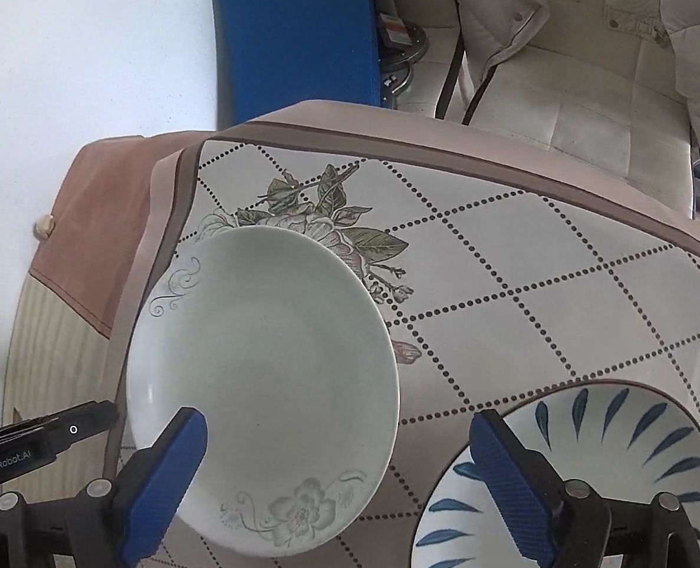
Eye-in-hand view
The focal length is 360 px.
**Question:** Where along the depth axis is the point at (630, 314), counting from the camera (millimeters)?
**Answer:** Estimated at 160 millimeters.

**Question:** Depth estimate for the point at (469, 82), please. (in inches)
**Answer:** The depth is 24.4 inches.

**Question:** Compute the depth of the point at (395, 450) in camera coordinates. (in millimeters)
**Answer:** Roughly 190 millimeters from the viewpoint.

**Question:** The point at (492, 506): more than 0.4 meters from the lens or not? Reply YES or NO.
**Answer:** NO.

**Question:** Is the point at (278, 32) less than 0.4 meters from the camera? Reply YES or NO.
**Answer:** NO.

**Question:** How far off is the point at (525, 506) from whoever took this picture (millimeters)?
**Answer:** Close to 67 millimeters.

